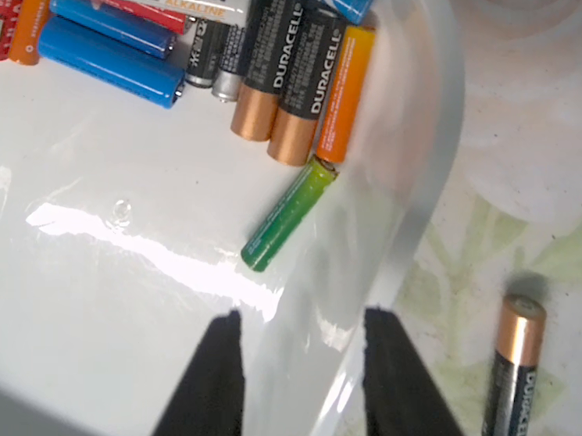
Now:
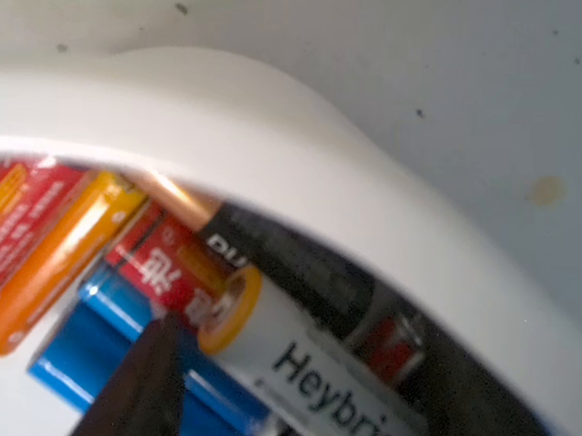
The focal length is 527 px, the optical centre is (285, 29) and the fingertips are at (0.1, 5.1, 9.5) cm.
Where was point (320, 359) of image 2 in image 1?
out of view
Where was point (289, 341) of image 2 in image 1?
out of view
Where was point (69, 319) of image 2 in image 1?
[53, 23]
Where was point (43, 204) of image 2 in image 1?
out of view
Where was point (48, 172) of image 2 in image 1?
out of view
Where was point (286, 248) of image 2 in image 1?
out of view
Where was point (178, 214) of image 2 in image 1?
out of view
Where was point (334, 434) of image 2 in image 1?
out of view
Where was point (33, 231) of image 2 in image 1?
out of view
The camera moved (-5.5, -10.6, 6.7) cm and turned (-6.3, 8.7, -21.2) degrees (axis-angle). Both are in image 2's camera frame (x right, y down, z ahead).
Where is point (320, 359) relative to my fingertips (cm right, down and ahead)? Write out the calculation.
Same point in image 1: out of view, so can't triangulate
Depth: about 8.6 cm
Right of the camera: about 0.6 cm
Down from the camera: about 5.0 cm
From the fingertips = (right, down, depth) - fingertips = (0.6, 5.0, 8.6) - (0.1, 5.1, 9.5) = (0.5, -0.1, -0.9) cm
Would closing now pinch that exact spot? yes
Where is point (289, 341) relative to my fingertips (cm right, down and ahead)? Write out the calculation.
Same point in image 1: out of view, so can't triangulate
Depth: about 8.5 cm
Right of the camera: about 0.1 cm
Down from the camera: about 4.7 cm
From the fingertips = (right, down, depth) - fingertips = (0.1, 4.7, 8.5) - (0.1, 5.1, 9.5) = (0.0, -0.4, -1.0) cm
Would closing now pinch that exact spot? yes
